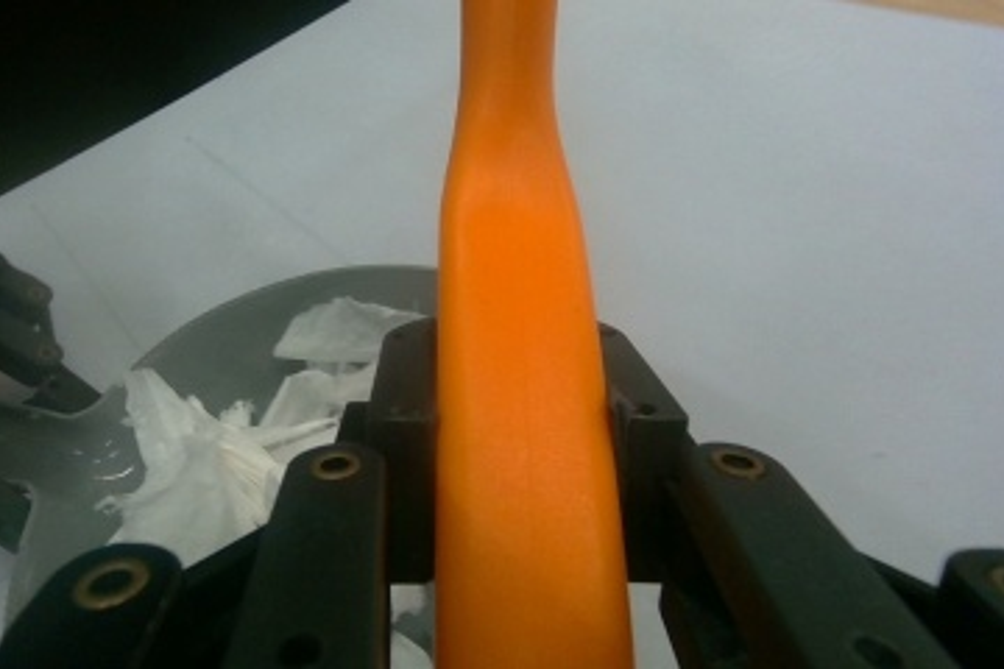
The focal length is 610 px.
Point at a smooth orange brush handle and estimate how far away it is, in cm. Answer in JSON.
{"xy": [531, 570], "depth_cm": 7.0}
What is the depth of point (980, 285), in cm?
20.9
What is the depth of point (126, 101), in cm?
43.2
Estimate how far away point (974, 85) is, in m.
0.272
